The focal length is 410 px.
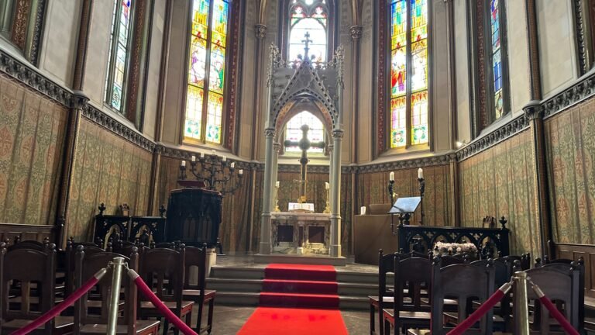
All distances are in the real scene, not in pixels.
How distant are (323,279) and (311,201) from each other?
7.41 meters

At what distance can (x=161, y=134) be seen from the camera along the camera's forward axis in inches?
539

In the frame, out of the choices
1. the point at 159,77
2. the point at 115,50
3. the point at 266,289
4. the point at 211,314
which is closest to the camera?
the point at 211,314

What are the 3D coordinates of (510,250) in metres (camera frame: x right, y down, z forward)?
(4.88, 1.89, 9.38)

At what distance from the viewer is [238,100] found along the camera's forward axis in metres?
16.2

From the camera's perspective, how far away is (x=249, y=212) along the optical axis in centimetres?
1532

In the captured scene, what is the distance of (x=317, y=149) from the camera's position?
54.1ft

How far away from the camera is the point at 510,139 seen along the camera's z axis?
9.71 m

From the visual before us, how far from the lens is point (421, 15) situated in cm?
1555

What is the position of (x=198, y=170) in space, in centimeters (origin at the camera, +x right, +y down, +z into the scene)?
(-346, 12, 1433)

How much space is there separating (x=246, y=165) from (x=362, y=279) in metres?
8.40

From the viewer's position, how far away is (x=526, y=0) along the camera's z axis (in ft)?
29.3

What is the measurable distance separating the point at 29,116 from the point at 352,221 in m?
10.9

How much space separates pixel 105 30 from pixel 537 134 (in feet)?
33.8

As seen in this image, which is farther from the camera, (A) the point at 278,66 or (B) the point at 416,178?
(B) the point at 416,178

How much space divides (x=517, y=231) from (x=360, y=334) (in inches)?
211

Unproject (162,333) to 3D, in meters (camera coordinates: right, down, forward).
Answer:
(-1.76, 2.16, 5.32)

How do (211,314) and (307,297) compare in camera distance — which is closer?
(211,314)

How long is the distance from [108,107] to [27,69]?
3.54 m

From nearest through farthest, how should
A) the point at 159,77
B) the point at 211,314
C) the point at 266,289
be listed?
1. the point at 211,314
2. the point at 266,289
3. the point at 159,77

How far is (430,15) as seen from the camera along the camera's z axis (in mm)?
15102

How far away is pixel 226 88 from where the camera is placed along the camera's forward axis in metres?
16.2

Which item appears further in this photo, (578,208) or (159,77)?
(159,77)
